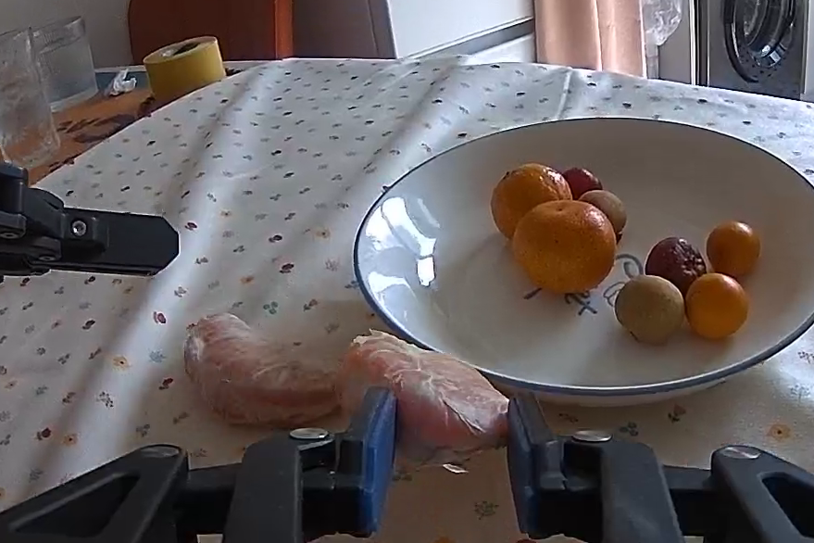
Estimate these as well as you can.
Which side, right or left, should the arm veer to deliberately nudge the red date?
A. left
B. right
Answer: B
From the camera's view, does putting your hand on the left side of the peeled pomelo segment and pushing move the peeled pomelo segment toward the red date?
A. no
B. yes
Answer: B
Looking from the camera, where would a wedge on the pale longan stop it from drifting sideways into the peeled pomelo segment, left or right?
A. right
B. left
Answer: B
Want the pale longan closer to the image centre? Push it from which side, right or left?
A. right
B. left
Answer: A
